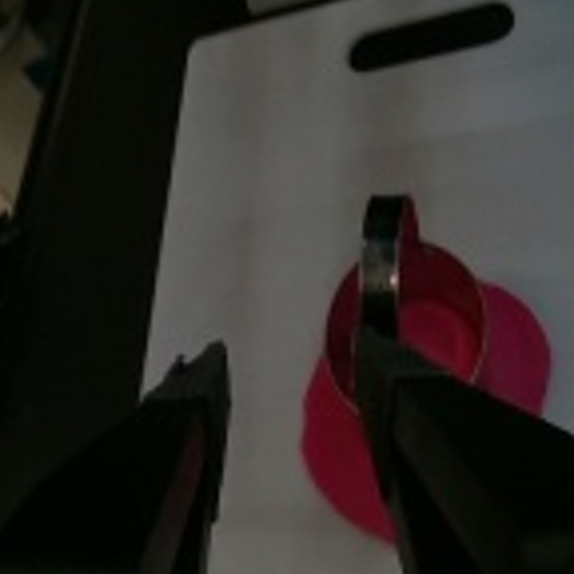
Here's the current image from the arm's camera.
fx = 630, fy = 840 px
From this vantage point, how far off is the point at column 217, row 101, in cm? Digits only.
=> 33.4
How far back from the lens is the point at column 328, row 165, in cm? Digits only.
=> 29.6
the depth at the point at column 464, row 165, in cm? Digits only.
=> 27.4
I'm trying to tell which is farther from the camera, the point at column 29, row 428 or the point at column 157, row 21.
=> point at column 157, row 21
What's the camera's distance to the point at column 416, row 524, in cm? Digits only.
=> 11.7
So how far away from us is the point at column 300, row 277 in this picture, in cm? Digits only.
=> 27.9
